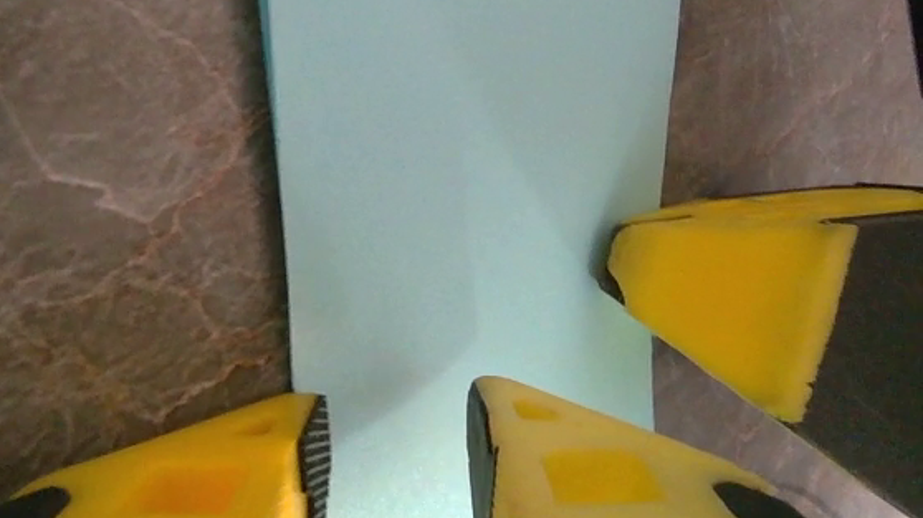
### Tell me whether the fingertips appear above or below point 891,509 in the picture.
above

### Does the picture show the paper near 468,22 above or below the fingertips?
above

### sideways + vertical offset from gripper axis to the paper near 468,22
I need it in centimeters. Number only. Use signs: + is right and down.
[1.1, -4.8]

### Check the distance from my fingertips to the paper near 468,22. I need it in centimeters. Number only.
6.0

